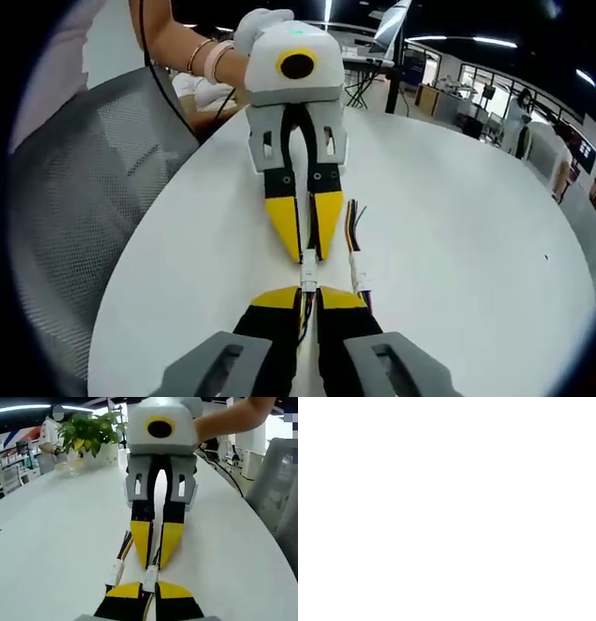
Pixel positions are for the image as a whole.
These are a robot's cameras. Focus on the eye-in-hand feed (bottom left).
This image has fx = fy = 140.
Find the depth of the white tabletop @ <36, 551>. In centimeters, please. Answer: 17.2 centimeters
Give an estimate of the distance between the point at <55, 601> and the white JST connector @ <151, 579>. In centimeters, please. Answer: 10.7 centimeters
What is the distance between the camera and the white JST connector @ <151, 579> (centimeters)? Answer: 12.7 centimeters
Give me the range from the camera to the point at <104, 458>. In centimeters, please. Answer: 65.4 centimeters
